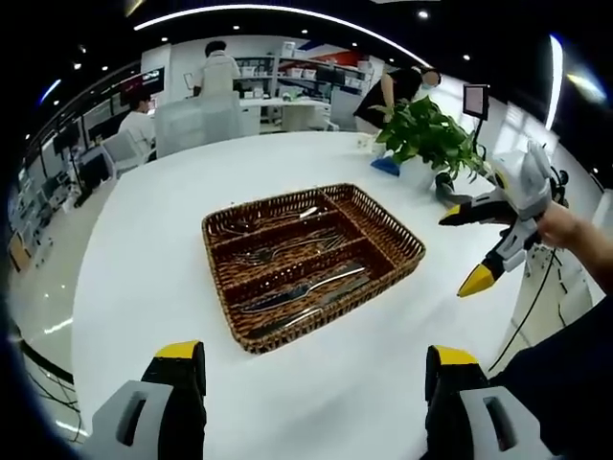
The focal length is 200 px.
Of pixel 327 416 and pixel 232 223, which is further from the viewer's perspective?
pixel 232 223

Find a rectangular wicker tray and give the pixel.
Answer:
(397, 228)

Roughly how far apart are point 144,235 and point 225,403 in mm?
392

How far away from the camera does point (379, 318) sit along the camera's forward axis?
0.948ft

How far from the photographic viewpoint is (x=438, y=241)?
1.468 feet

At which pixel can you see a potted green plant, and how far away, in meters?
(426, 129), 0.450 meters

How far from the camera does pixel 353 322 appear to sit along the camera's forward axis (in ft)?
0.92

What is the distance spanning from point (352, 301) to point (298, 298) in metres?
0.08

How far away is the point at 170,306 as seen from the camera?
24.7 cm

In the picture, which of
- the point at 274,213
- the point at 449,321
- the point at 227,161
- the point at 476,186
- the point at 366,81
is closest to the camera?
the point at 449,321

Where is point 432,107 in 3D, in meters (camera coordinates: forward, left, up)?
(0.489, -0.396, 0.485)

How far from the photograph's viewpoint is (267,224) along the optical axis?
394mm

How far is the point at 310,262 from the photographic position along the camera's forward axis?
0.996 ft

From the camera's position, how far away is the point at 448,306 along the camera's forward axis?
0.31 metres

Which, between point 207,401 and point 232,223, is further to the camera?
point 232,223

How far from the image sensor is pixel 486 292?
0.34 meters

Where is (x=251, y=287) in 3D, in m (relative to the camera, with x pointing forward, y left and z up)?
(0.265, 0.092, -0.054)

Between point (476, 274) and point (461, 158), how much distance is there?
1.625 ft

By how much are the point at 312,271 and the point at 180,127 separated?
36.86 inches

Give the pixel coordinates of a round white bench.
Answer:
[143, 316]
